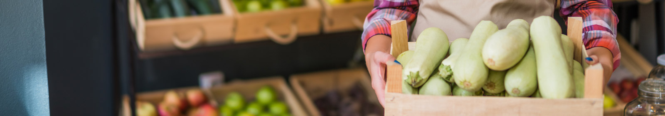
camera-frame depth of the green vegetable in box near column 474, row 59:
1.49 m.
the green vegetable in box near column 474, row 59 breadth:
0.07 m.
